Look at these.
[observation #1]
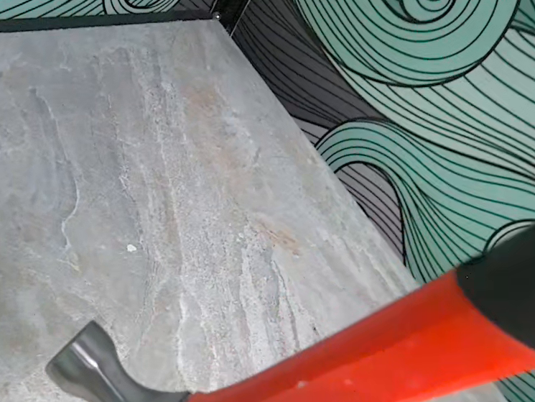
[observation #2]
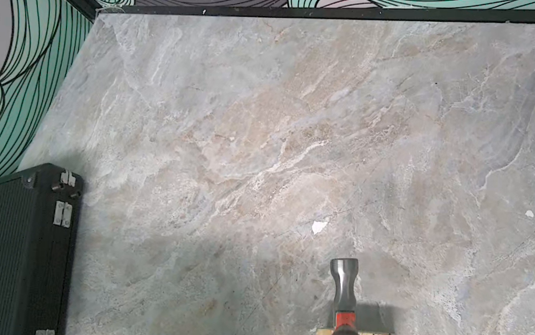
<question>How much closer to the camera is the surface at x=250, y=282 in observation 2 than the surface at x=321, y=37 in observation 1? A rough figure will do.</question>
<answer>26 cm</answer>
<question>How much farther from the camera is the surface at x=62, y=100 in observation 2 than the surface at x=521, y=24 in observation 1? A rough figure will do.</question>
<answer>15 cm</answer>
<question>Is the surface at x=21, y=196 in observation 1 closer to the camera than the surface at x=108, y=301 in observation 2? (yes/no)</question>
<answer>yes</answer>
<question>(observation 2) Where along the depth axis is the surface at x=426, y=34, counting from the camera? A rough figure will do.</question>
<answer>about 48 cm</answer>
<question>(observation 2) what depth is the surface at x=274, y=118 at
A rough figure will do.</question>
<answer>about 53 cm</answer>
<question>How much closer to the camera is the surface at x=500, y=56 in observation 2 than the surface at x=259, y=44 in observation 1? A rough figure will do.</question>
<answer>34 cm</answer>
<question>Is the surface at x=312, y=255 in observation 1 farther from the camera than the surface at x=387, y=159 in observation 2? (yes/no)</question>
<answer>yes</answer>
